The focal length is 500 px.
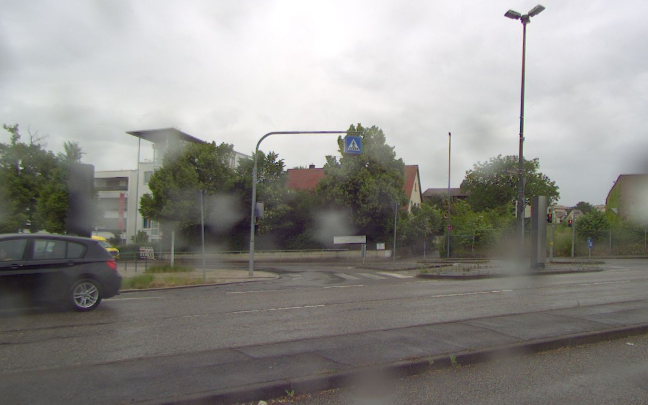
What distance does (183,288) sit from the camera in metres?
13.1

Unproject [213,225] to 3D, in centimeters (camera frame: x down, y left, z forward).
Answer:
(220, 1100, 4995)

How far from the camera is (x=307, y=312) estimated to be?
886 cm

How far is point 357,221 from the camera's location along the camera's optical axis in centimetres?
4576

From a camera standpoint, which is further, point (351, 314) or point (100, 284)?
point (100, 284)

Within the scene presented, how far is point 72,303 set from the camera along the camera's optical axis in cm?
953

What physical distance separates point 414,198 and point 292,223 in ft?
76.9

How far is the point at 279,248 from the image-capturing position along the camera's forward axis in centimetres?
4768

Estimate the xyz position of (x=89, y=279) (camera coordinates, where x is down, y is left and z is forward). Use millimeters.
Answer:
(1382, 4404, 9338)

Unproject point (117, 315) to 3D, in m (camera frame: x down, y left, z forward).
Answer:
(1.83, 3.50, 8.40)

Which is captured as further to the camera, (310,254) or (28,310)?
(310,254)

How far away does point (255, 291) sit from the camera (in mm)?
12127

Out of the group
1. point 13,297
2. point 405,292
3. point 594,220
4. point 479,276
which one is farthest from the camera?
point 594,220

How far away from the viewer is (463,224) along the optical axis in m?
43.9

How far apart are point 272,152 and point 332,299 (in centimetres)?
5817

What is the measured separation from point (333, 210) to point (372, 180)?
554 cm

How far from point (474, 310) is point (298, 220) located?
40.0m

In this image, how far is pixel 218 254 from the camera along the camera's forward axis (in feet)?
163

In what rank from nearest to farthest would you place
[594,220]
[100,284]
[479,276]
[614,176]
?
[100,284] < [479,276] < [594,220] < [614,176]

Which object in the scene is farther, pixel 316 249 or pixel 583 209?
pixel 316 249

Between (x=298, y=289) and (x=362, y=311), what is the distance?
3.63 meters

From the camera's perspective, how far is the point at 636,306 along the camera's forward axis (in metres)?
8.88

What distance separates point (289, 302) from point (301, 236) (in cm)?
3692
